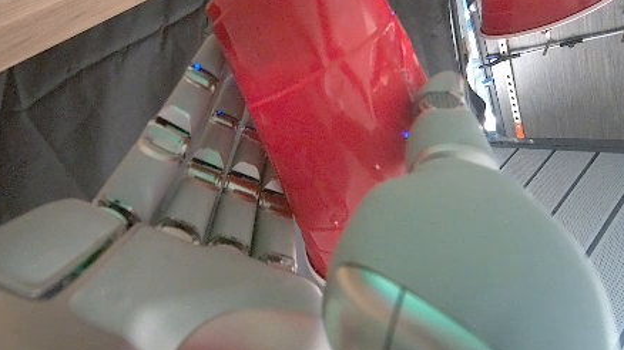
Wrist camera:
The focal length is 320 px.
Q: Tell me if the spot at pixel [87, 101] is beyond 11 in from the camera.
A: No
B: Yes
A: B
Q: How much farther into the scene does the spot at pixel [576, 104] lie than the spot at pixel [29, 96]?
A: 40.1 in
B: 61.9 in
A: B
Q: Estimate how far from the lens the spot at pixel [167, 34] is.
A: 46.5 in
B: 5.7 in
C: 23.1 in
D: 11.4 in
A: C
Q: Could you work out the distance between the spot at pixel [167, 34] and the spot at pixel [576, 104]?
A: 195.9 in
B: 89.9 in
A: B
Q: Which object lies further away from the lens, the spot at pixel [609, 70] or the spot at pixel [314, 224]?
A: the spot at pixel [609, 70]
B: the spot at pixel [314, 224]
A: A
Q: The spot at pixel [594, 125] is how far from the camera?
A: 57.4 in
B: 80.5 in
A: B
